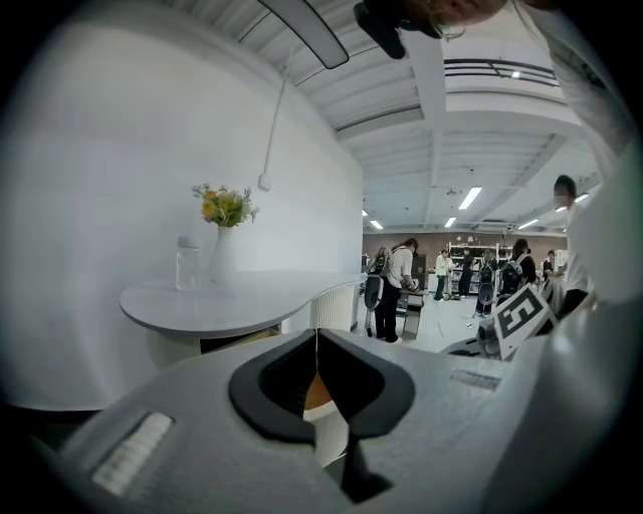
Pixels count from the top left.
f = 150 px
distance camera the spot at x=271, y=202
[m] A rough figure will do. Digits only. Answer: 1.0
What's the z-distance of the spot at x=323, y=157 from the camera? [m] A rough figure will do. Digits only. Answer: 1.5
what is distance of the flower vase at pixel x=223, y=259 to the camera
[m] A rough figure will do. Digits only. Answer: 0.5
Out of the spot at x=205, y=321 and the spot at x=203, y=278, which one is the farther away? Answer: spot at x=203, y=278
How far does the spot at x=323, y=157 sit from the flower vase at pixel x=223, y=259? [m] A rough figure will do. Digits only. Answer: 1.6
What's the z-distance of the spot at x=375, y=333 from the camera? [m] A rough figure will do. Digits only. Answer: 2.3
Could you tell me how far apart the spot at x=431, y=159 and the spot at x=366, y=218 really are? [m] A rough figure will do. Digits only. Answer: 2.9
